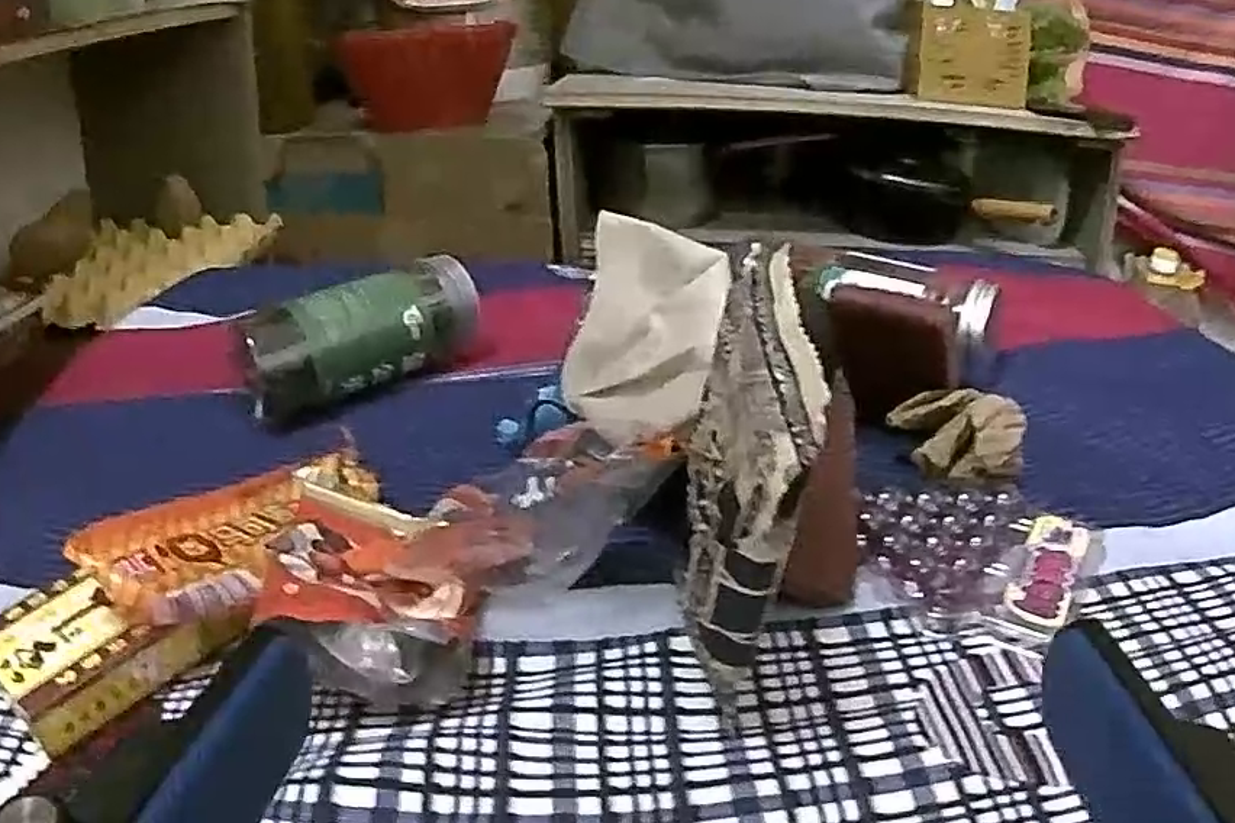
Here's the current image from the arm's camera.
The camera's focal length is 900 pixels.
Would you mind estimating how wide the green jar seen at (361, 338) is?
About 2.3 in.
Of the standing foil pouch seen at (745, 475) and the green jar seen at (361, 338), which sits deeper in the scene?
The green jar.
